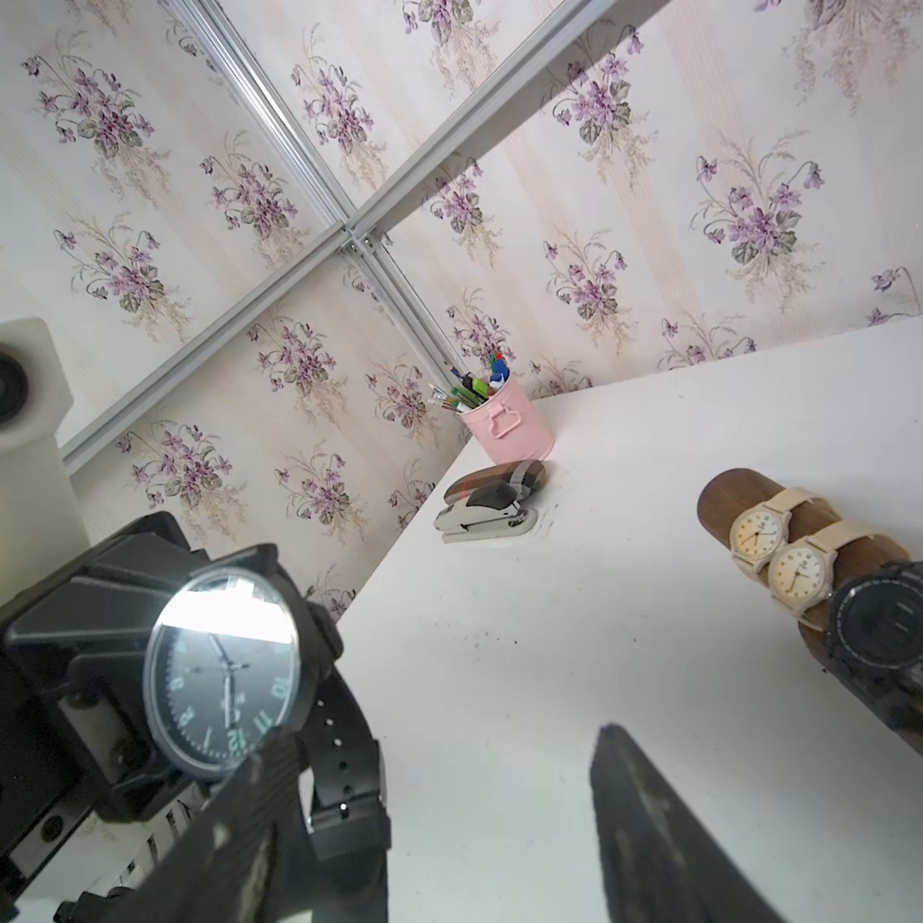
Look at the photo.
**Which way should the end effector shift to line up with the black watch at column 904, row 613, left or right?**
right

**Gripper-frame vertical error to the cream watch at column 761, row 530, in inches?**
down: 3.4 in

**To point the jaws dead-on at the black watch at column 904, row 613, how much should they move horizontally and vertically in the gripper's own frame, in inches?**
right: 8.1 in, then down: 2.8 in

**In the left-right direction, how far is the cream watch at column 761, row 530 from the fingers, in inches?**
right: 7.6 in

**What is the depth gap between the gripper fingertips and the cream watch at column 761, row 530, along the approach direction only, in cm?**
about 19.9 cm

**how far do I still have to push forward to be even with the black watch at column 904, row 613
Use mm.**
about 114 mm

